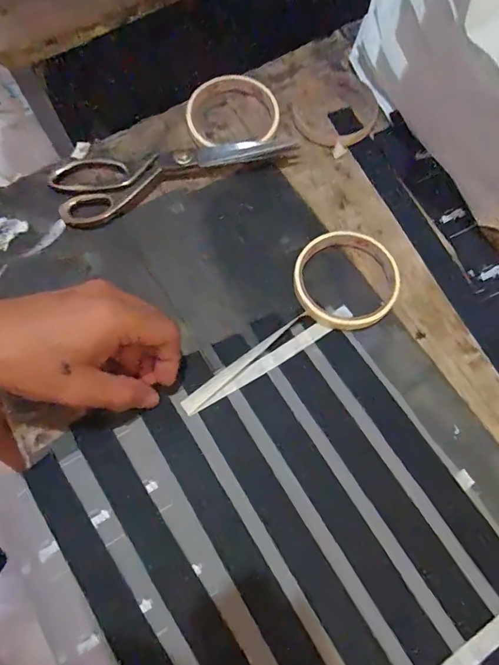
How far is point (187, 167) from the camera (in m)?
0.393
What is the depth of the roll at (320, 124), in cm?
42.7
